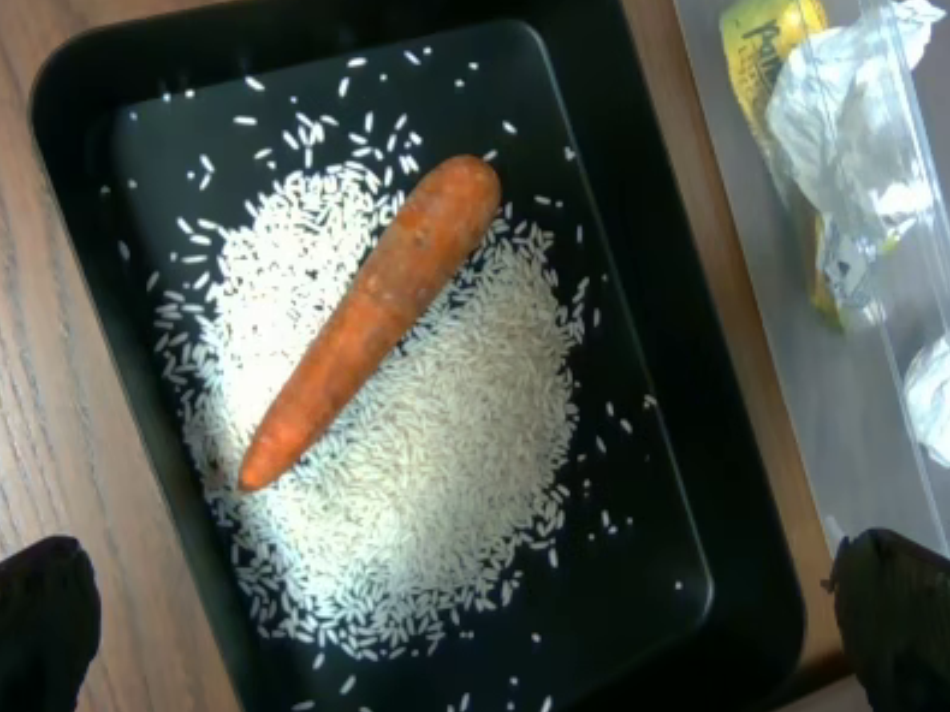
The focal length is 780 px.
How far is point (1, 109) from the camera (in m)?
0.236
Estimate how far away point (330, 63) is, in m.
0.269
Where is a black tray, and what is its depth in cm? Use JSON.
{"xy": [691, 645], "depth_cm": 30.2}
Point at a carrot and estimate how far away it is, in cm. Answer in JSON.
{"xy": [436, 229], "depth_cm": 25.1}
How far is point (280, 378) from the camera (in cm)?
25.7
